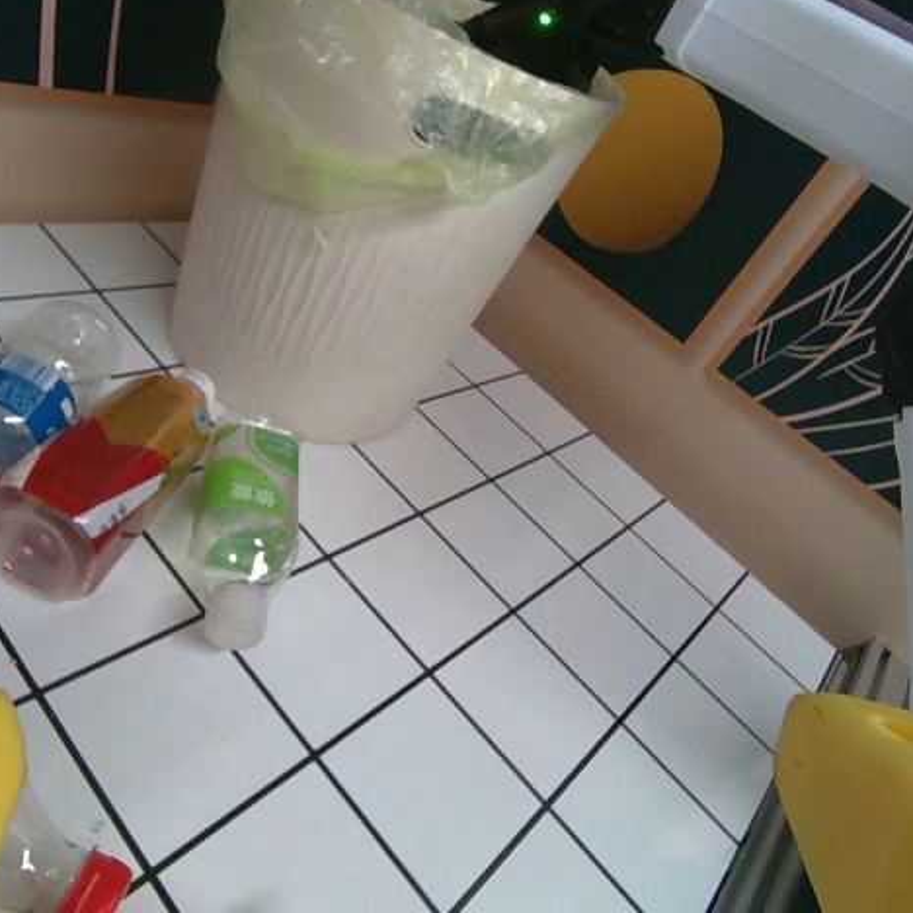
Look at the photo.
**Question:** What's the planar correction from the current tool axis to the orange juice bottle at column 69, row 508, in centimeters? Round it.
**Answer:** left by 16, down by 12

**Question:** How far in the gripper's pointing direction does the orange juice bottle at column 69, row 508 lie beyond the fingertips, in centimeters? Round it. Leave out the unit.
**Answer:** 25

